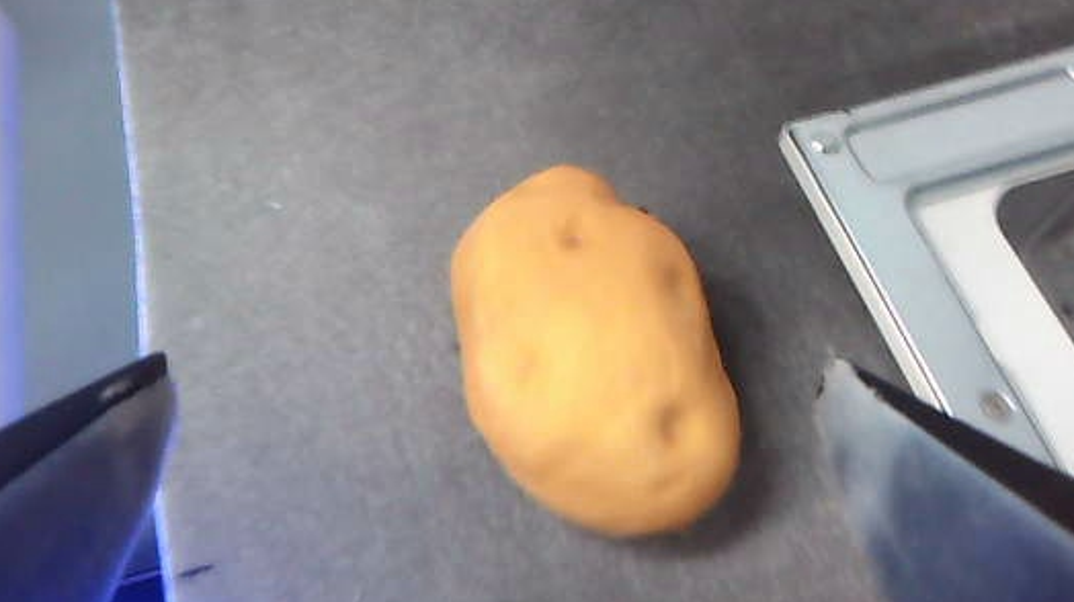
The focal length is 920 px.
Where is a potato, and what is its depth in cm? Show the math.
Location: (599, 396)
Edge pixels: (531, 177), (642, 533)
Span in pixels = √((642 − 531)² + (533 − 177)²) = 373 px
Real span ≈ 8.9 cm
Distance = focal length × real span ÷ span in pixels = 920 × 8.9 ÷ 373 = 22.0 cm
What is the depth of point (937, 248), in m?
0.233
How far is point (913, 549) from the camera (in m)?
0.100
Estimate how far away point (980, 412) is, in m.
0.209
